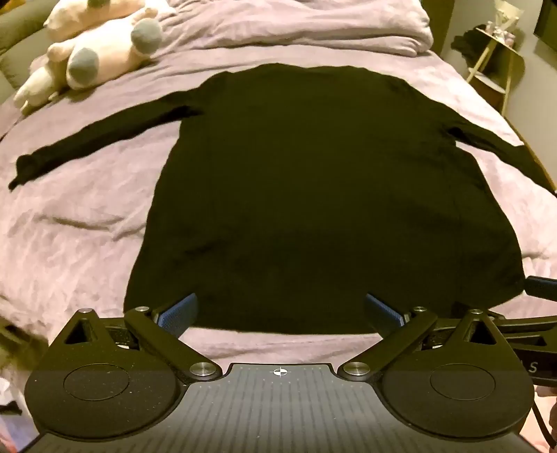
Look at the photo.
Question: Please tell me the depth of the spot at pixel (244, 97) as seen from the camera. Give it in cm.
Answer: about 40.3 cm

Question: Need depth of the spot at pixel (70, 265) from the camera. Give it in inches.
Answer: about 9.6 in

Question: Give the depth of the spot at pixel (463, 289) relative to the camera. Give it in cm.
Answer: about 22.9 cm

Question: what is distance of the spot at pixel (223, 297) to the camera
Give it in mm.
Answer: about 228 mm

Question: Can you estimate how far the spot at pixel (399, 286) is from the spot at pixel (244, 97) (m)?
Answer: about 0.375 m

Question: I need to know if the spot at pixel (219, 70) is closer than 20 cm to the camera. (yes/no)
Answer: no

